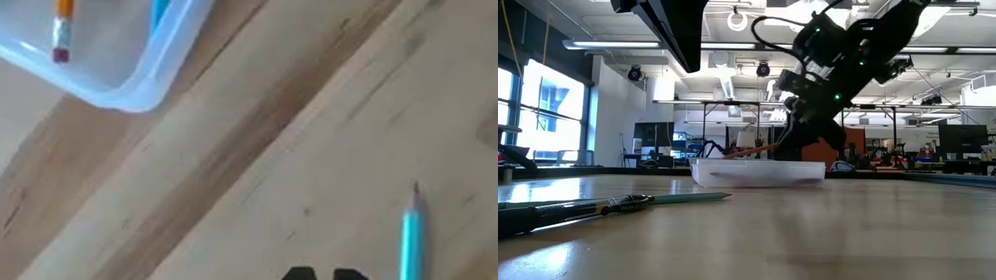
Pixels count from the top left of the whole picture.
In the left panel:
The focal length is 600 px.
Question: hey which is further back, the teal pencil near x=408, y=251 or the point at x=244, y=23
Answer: The point at x=244, y=23.

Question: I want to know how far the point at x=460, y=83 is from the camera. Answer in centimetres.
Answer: 23.4cm.

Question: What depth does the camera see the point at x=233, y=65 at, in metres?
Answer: 0.260m.

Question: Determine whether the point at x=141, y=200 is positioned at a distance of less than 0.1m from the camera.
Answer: No.

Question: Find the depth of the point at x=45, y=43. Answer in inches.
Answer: 11.1in.

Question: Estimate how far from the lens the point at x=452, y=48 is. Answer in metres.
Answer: 0.238m.

